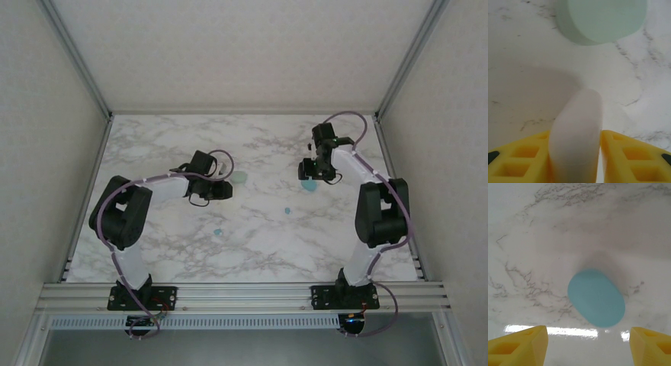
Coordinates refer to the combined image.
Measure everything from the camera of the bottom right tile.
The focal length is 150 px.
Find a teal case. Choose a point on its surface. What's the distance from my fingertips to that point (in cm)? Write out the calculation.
Where the fingertips would meet: at (590, 331), depth ≈ 9.4 cm
Teal case: at (596, 298), depth ≈ 13.4 cm
Ahead = object depth - fingertip depth = 13.4 - 9.4 = 4.0 cm
Right of the fingertips ≈ 0.6 cm
Down from the fingertips ≈ -1.4 cm
Distance = sqrt(ahead^2 + right^2 + down^2) = sqrt(4.0^2 + 0.6^2 + (-1.4)^2) = 4.3 cm
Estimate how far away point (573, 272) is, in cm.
15.6
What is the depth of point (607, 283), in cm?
13.2
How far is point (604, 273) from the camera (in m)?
0.154
